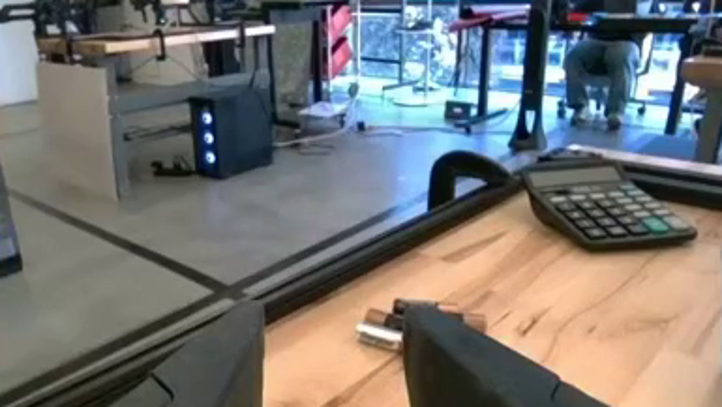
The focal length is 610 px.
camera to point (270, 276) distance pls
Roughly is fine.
233 centimeters from the camera.
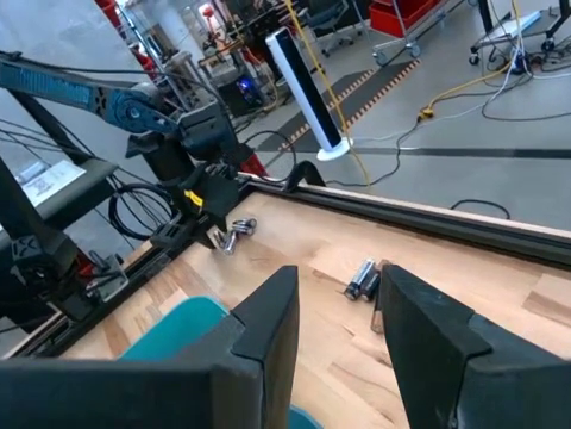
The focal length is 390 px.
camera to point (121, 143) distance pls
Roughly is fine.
205 centimeters from the camera.
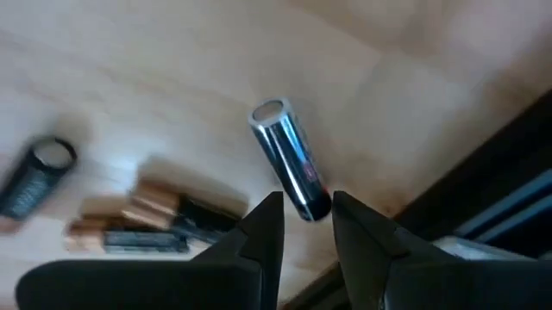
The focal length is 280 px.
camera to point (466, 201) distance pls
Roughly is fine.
10 centimeters from the camera.
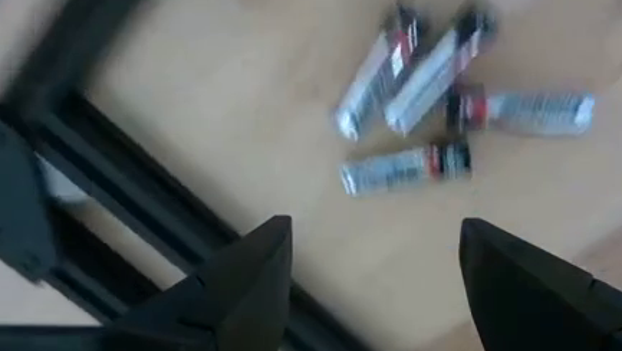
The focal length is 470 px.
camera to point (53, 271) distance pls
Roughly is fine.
21 centimeters from the camera.
